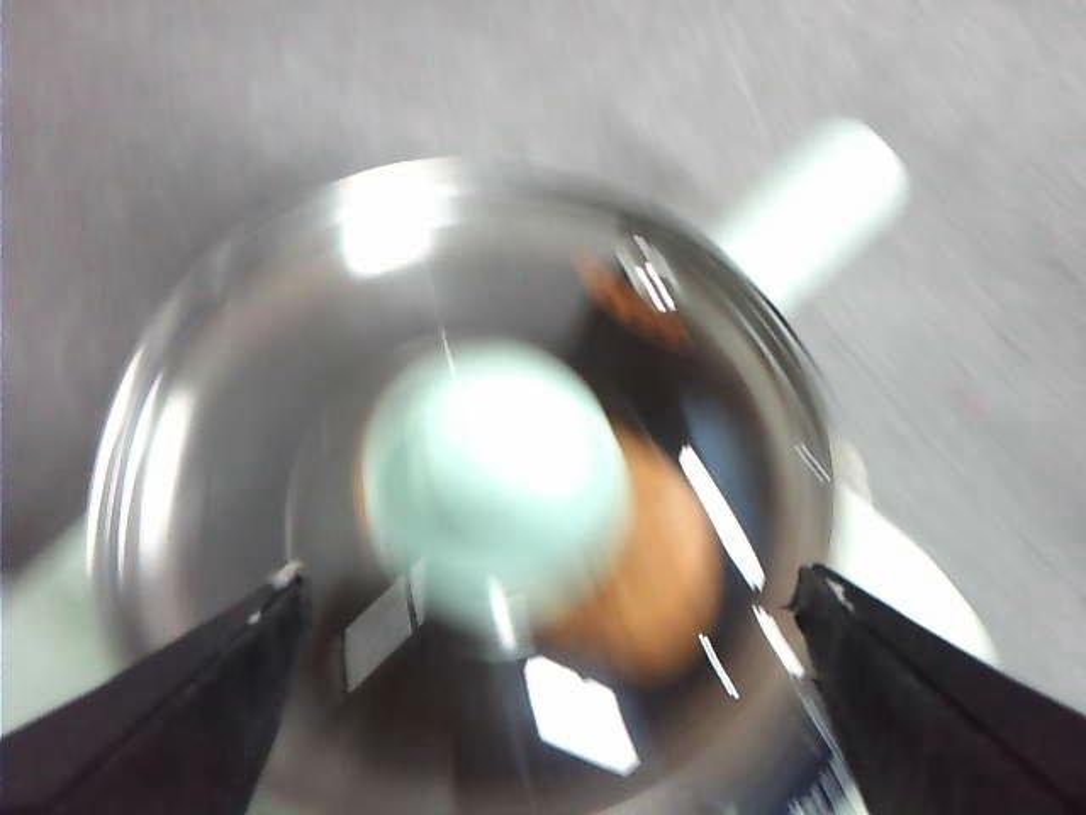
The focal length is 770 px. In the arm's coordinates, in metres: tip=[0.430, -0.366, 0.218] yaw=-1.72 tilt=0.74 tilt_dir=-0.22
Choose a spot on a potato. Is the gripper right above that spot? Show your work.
Potato: at (654, 569)
Going straight down, the gripper lands at: (549, 623)
Gap right in the picture: about 0.023 m
Gap up in the picture: about 0.013 m
Picture right, in the arm's axes = (cos(yaw), sin(yaw)) = (cos(-1.72), sin(-1.72)) = (-0.149, -0.989)
Picture up, in the arm's axes = (-sin(yaw), cos(yaw)) = (0.989, -0.149)
Move = gap right * picture right + gap up * picture up = 0.023 * (-0.149, -0.989) + 0.013 * (0.989, -0.149) = (0.009, -0.025) m
Goal = tip + move = (0.430, -0.366) + (0.009, -0.025) = (0.439, -0.391) m
Distance to move = sqrt(0.009^2 + (-0.025)^2) = 0.027 m
Lined up (within 0.02 m)? 0.027 >= 0.02, so no
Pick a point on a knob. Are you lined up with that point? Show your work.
Knob: at (492, 476)
Going straight down, the gripper lands at: (549, 623)
Gap right in the picture: about -0.012 m
Gap up in the picture: about 0.021 m
Picture right, in the arm's axes = (cos(yaw), sin(yaw)) = (cos(-1.72), sin(-1.72)) = (-0.149, -0.989)
Picture up, in the arm's axes = (-sin(yaw), cos(yaw)) = (0.989, -0.149)
Move = gap right * picture right + gap up * picture up = -0.012 * (-0.149, -0.989) + 0.021 * (0.989, -0.149) = (0.023, 0.009) m
Goal = tip + move = (0.430, -0.366) + (0.023, 0.009) = (0.453, -0.357) m
Distance to move = sqrt(0.023^2 + 0.009^2) = 0.025 m
Lined up (within 0.02 m)? 0.025 >= 0.02, so no
